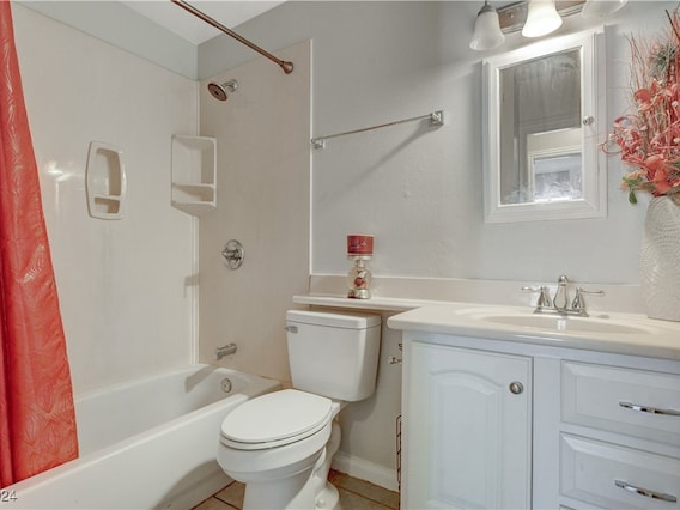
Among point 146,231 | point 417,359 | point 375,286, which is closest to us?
point 417,359

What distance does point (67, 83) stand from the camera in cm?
171

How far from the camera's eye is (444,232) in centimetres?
150

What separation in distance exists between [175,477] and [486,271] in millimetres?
1487

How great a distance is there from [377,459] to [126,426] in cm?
130

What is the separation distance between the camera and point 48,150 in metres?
1.64

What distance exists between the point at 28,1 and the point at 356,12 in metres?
1.51

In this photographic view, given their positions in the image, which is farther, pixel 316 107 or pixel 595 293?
pixel 316 107

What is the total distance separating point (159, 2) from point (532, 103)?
199 cm

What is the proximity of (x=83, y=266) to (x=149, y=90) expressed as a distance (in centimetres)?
109

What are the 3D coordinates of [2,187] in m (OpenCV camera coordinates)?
(-1.14, -0.23, 1.16)

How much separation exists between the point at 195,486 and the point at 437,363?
3.93 feet

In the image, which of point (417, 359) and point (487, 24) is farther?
point (487, 24)

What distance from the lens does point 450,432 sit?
104 centimetres

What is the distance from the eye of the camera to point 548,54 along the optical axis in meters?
1.31

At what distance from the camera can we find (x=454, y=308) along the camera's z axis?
4.38 ft

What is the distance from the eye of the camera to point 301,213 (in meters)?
1.88

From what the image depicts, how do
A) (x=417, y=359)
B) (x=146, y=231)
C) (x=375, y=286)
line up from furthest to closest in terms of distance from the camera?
1. (x=146, y=231)
2. (x=375, y=286)
3. (x=417, y=359)

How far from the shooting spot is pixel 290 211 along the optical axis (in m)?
1.91

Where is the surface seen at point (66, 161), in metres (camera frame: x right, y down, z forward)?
(-1.36, -0.47, 1.71)

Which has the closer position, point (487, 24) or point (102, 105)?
point (487, 24)

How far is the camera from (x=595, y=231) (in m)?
1.24

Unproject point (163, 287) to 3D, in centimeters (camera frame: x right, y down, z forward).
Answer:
(-109, 20, 213)
